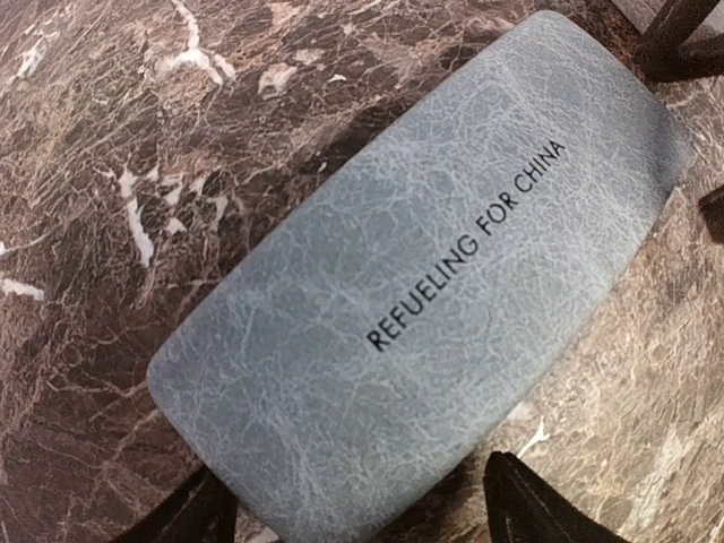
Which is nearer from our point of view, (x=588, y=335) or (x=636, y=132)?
(x=636, y=132)

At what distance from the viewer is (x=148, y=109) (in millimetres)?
128

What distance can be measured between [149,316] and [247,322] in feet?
0.190

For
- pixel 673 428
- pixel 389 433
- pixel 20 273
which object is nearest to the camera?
pixel 389 433

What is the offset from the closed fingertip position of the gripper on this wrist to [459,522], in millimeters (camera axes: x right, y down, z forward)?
(31, 24, 10)

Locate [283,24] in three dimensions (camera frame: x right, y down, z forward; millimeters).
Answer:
(-27, -99, 131)

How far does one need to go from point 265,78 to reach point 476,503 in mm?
161

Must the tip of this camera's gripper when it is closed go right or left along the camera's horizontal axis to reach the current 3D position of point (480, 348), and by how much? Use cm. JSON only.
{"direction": "right", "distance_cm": 2.4}

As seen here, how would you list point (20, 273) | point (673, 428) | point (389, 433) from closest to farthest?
1. point (389, 433)
2. point (673, 428)
3. point (20, 273)

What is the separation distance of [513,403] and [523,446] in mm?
43

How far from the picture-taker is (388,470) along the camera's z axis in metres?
0.074

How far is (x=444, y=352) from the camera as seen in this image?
0.252 feet

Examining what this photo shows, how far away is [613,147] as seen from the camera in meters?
0.082

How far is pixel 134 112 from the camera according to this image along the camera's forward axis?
129 millimetres

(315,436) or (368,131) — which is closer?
(315,436)

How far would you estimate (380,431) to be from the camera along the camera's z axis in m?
0.075

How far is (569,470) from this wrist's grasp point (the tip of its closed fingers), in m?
0.070

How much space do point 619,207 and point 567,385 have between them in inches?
2.29

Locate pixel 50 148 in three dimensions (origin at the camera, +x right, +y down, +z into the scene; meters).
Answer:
(-0.134, -0.055, 0.130)

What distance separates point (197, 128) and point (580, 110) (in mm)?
123

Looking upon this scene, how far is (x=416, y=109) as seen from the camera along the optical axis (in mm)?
86

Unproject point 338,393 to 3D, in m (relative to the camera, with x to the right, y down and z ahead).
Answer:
(-0.003, 0.024, 0.077)

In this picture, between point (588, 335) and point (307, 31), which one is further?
point (307, 31)

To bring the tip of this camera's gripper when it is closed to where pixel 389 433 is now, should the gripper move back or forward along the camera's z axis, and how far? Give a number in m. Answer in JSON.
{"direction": "back", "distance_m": 0.017}

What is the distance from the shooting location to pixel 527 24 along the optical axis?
0.089 m

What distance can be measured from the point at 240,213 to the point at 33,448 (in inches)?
5.23

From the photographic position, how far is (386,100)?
123 mm
